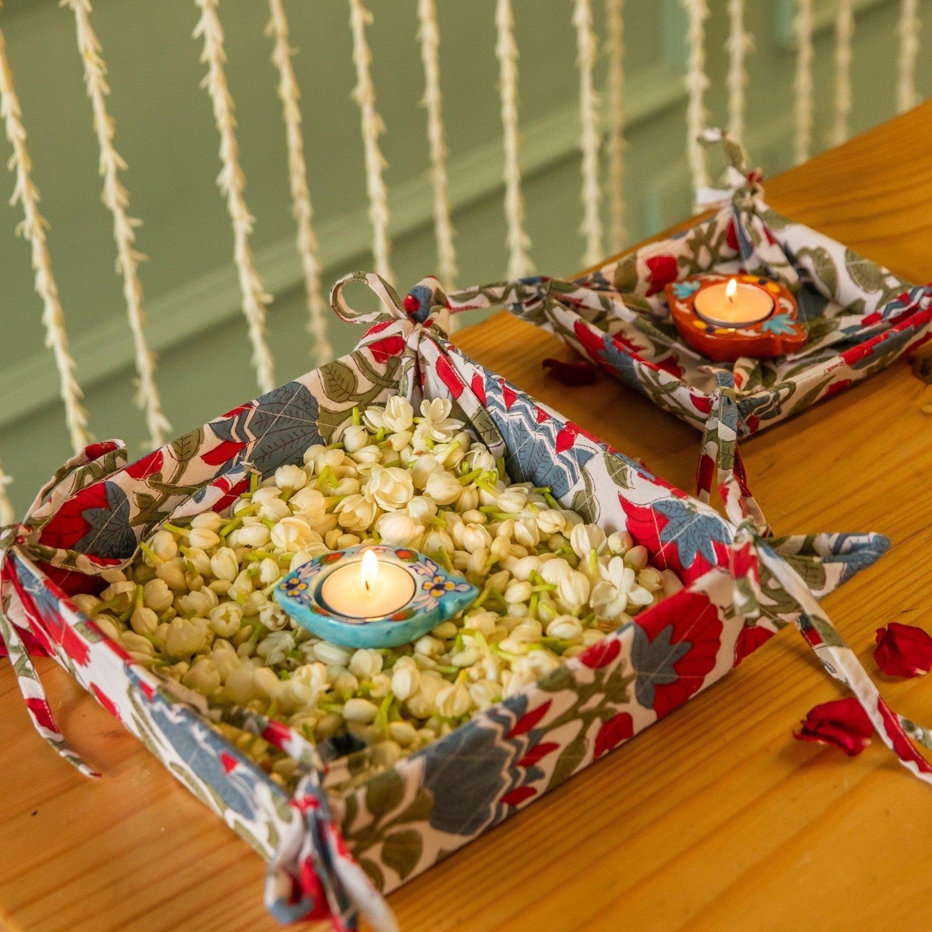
Length of the lit tealight candle at (367, 588) (longest side)? A rough figure will do. -> 0.04 meters
Find the depth of the orange painted clay diya at (736, 317). A rough figure will do. -> 0.97 meters
how long is the turquoise painted clay diya at (372, 594) actually, not in the image
A rough figure will do. -> 0.08 meters
Longest side of the orange painted clay diya at (736, 317) — how long? A rough figure will do. -> 0.07 meters
How long is the pile of white jasmine buds in actual size? A rough figure will do. -> 0.24 meters
